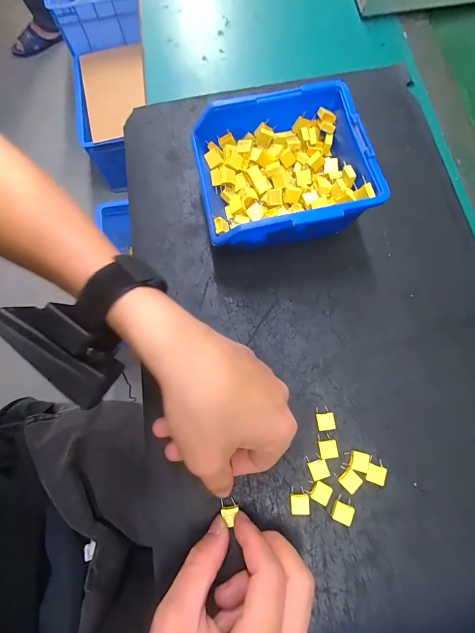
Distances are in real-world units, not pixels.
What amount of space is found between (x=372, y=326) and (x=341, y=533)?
0.523 feet

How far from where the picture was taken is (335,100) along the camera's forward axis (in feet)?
0.877

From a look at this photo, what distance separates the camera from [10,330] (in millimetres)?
172

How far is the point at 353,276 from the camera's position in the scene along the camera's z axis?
280 millimetres

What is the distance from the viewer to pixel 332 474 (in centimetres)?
23.6

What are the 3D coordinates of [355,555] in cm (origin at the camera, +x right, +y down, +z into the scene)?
(8.4, 17.0, 22.3)

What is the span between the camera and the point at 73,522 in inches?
13.41

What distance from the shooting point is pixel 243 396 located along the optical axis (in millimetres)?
180

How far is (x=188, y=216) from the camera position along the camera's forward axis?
0.302 metres

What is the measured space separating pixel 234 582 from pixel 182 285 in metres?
0.223

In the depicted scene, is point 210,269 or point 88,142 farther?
point 88,142

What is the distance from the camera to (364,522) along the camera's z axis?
0.228m

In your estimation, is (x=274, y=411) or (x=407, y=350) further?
(x=407, y=350)

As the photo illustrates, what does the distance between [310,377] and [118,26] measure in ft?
4.508

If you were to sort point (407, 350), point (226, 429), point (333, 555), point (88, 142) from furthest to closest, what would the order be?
point (88, 142) → point (407, 350) → point (333, 555) → point (226, 429)

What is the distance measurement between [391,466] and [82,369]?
0.750 feet

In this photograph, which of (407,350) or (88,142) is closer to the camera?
(407,350)

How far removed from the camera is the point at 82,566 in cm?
35.1

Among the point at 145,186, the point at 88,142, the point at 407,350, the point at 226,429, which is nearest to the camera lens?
the point at 226,429

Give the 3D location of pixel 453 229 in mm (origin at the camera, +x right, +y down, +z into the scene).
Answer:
(202, -82, 293)

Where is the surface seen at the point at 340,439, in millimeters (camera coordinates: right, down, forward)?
(80, 95, 243)

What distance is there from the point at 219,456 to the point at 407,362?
0.173m

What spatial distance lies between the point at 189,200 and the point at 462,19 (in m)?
0.423
